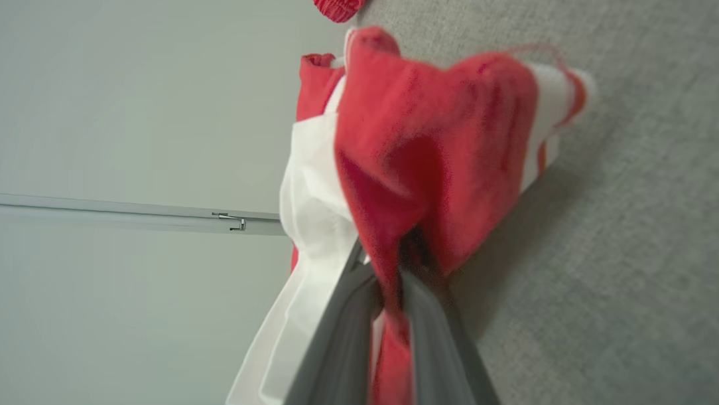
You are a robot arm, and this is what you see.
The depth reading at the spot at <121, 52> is 56.3 cm.
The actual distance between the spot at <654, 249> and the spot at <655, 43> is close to 4.1 cm.
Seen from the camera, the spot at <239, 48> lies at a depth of 59.8 cm.
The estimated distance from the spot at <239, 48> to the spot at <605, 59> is 64.7 cm.
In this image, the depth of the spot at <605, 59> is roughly 6.7 cm.
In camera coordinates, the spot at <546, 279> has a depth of 7.9 cm.
